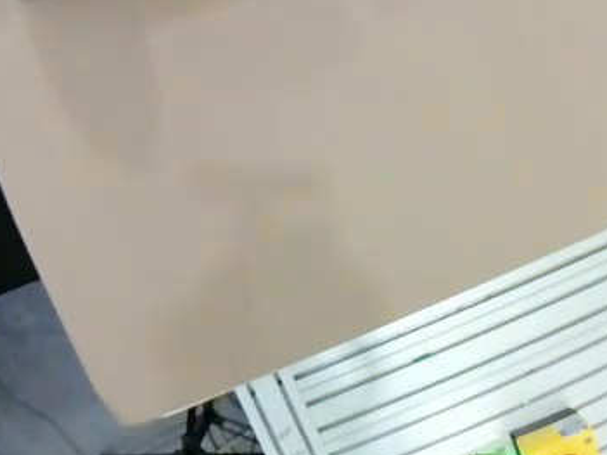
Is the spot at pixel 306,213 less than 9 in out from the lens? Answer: no
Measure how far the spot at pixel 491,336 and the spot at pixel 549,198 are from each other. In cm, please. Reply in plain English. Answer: Straight-line distance, the spot at pixel 491,336 to the spot at pixel 549,198: 19.8 cm.
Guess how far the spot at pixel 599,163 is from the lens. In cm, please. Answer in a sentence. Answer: From the lens, the spot at pixel 599,163 is about 45.1 cm away.
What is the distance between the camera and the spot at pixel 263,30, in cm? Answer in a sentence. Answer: From the lens, the spot at pixel 263,30 is about 44.7 cm away.
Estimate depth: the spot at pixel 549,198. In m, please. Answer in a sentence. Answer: Measured from the camera, the spot at pixel 549,198 is 0.453 m away.
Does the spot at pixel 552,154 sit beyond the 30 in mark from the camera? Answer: no
